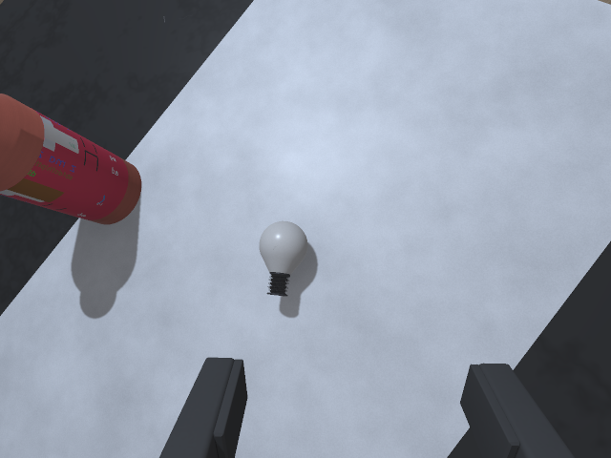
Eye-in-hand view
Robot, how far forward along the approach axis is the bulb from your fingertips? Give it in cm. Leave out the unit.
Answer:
11.3
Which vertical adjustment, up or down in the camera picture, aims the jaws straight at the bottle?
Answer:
up
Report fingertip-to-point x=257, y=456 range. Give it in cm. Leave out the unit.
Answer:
16.1
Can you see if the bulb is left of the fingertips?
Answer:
Yes
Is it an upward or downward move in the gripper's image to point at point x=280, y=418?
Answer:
down
